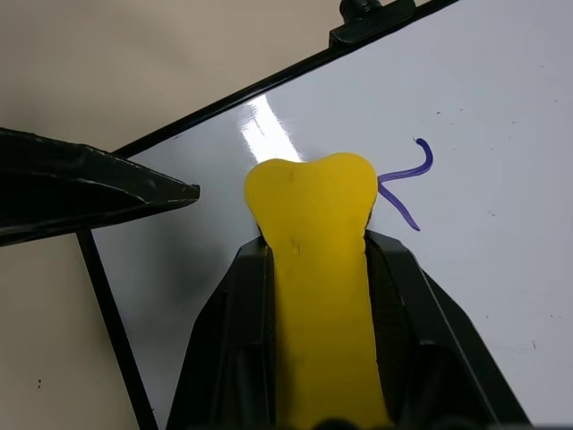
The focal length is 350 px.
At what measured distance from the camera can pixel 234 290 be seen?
0.245ft

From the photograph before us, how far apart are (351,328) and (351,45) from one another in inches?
3.73

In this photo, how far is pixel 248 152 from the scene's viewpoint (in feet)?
0.386

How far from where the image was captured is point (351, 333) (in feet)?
0.281

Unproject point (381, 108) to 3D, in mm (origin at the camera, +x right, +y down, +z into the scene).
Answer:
(34, -36, 119)

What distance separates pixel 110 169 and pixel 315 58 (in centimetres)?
8.4

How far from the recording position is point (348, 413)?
0.269ft

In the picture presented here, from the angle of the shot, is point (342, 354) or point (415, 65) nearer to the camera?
point (342, 354)

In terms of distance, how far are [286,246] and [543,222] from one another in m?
0.079

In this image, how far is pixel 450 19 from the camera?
0.123m

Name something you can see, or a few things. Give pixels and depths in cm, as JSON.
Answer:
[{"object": "yellow eraser", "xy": [312, 210], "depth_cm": 9.4}, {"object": "squiggle", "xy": [407, 173], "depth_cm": 11.4}]

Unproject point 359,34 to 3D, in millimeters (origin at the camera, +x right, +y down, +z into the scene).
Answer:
(27, -63, 122)

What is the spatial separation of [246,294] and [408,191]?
6.7 centimetres

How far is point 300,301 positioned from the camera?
88 mm

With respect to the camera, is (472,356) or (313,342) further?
(313,342)

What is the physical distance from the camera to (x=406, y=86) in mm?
120

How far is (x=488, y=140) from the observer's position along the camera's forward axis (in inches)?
4.48

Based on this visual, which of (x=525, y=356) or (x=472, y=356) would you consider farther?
(x=525, y=356)
